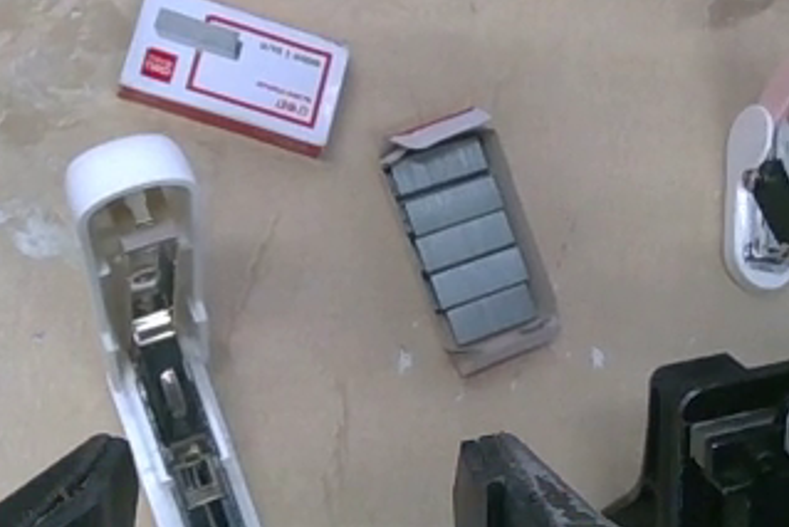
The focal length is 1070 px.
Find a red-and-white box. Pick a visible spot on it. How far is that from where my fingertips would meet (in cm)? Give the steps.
Where the fingertips would meet: pixel (308, 460), depth ≈ 14.8 cm
Red-and-white box: pixel (221, 65), depth ≈ 34.1 cm
Ahead = object depth - fingertip depth = 34.1 - 14.8 = 19.3 cm
Right of the fingertips ≈ -3.8 cm
Down from the fingertips ≈ -9.4 cm
Total distance = sqrt(ahead^2 + right^2 + down^2) = sqrt(19.3^2 + (-3.8)^2 + (-9.4)^2) = 21.8 cm
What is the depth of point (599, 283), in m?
0.38
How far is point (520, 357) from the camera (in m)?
0.37
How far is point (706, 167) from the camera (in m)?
0.40
